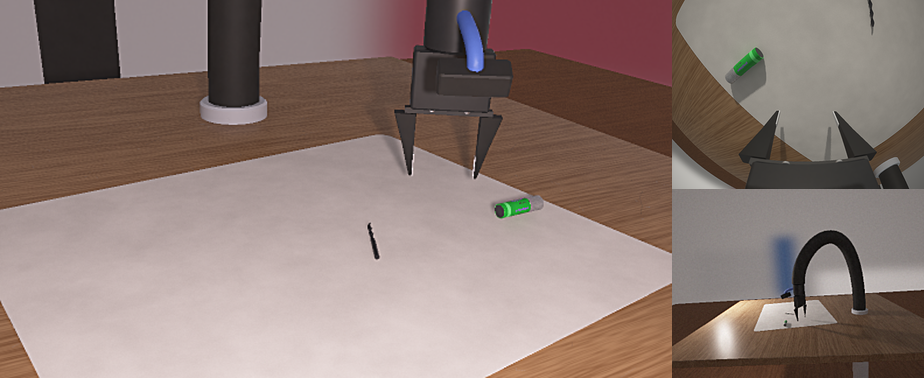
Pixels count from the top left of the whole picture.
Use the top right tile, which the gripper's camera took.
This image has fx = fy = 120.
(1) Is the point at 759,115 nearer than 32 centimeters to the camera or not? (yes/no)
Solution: yes
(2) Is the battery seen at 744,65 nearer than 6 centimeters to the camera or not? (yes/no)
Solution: no
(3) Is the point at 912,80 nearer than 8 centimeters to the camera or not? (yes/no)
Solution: no
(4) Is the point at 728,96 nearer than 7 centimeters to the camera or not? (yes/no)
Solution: no
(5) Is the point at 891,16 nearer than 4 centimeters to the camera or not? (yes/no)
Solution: no
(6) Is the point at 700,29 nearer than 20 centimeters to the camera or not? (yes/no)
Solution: yes
